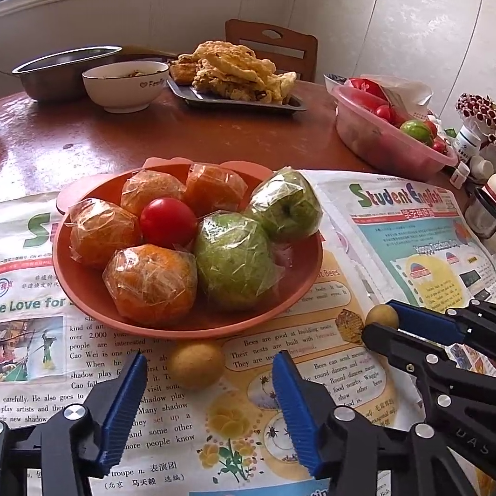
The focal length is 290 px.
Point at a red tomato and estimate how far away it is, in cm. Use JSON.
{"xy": [167, 220], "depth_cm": 14.5}
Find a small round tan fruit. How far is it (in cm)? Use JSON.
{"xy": [193, 363], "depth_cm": 11.9}
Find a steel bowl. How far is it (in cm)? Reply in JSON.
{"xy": [51, 77], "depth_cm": 28.2}
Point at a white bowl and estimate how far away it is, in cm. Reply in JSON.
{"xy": [121, 93], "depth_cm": 27.4}
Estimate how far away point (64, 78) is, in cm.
29.2
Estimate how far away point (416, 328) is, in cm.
14.6
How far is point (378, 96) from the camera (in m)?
0.348
